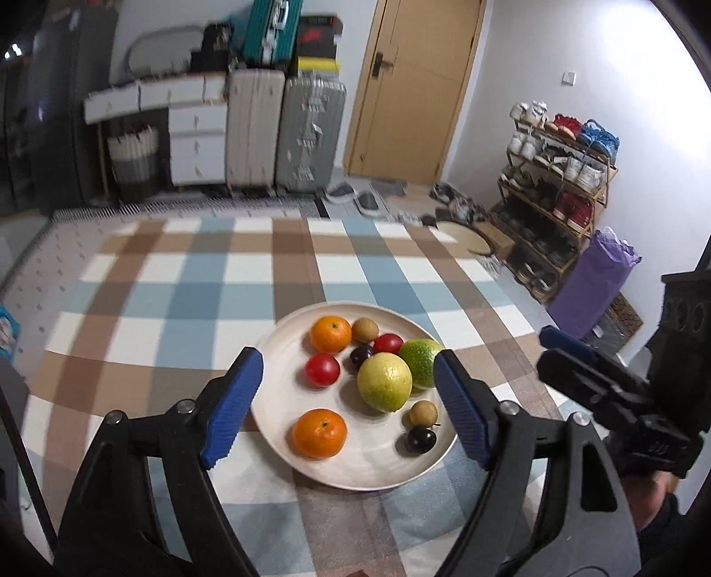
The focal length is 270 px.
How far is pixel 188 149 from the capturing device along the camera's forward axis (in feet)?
4.127

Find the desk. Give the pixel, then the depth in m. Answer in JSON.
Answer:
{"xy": [178, 302], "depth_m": 0.284}

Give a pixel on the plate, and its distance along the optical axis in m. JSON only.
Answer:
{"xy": [285, 448], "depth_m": 0.174}

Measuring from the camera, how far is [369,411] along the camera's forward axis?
23.0 centimetres

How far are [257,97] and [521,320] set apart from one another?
1.528 m

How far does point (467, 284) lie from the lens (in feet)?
1.420

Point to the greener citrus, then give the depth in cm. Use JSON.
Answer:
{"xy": [421, 363], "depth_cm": 23.3}

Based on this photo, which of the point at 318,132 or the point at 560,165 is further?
the point at 318,132

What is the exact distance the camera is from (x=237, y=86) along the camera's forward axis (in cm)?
111.2

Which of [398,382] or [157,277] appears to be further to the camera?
[157,277]

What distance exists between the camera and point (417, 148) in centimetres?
218.7

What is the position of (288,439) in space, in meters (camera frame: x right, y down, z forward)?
(-0.047, 0.129, 0.190)

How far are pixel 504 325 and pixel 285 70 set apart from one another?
5.316 ft

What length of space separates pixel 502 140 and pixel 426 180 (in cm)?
88.7

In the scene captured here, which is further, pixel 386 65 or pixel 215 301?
pixel 386 65

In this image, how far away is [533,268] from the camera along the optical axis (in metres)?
1.342

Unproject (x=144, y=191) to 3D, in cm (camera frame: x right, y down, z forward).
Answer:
(-125.9, -54.5, 129.3)

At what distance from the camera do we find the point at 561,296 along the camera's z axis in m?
1.114

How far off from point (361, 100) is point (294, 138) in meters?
0.808

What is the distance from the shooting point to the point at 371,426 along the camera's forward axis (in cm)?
21.7

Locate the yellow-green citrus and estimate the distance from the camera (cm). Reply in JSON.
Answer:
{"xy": [385, 387], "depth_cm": 20.6}
